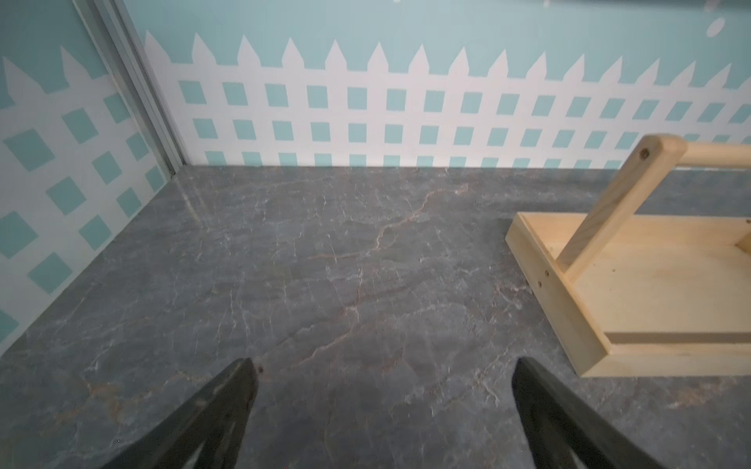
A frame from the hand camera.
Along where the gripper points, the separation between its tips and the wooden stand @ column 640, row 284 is 0.155 m.
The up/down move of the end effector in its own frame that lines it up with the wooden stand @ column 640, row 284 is 0.085 m down.
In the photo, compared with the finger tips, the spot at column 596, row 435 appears lower.
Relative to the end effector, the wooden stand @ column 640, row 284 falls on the right.
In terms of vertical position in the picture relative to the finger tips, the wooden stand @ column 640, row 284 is further up.
